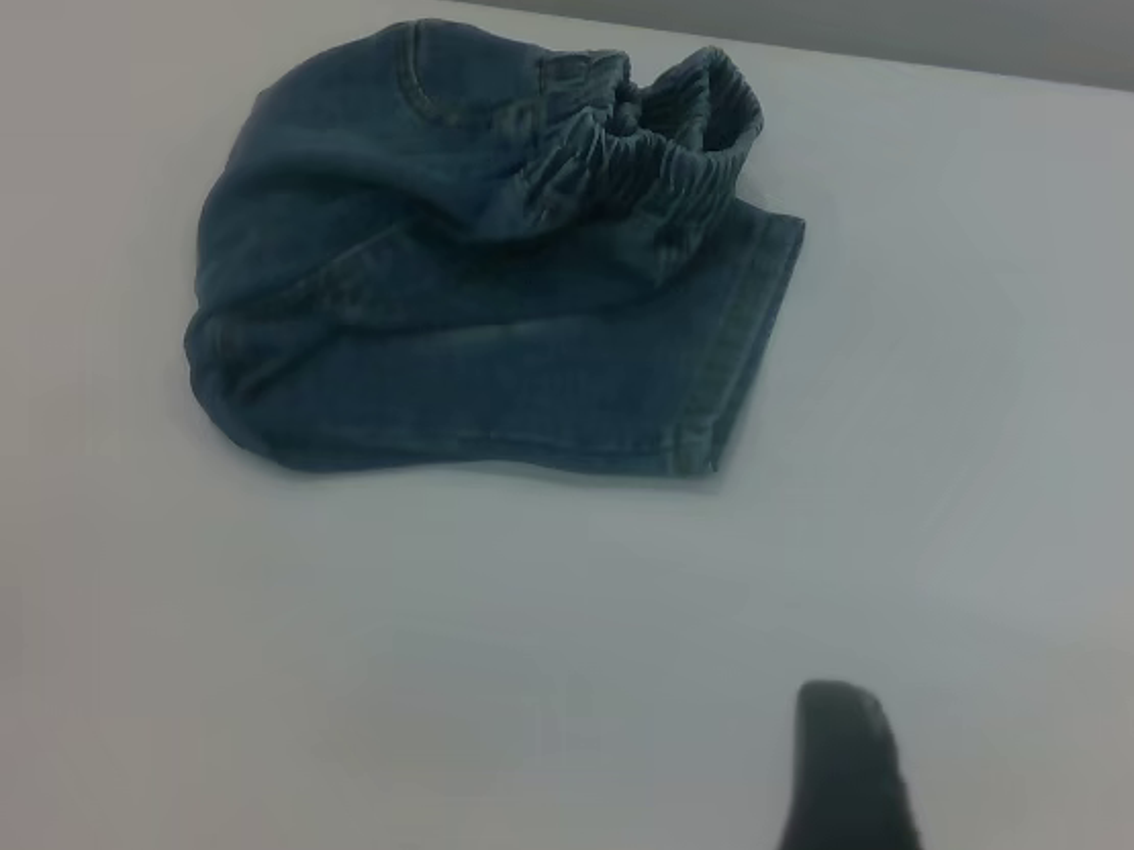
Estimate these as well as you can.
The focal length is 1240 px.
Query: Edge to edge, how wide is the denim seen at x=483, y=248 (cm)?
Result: Looks like 28.3 centimetres.
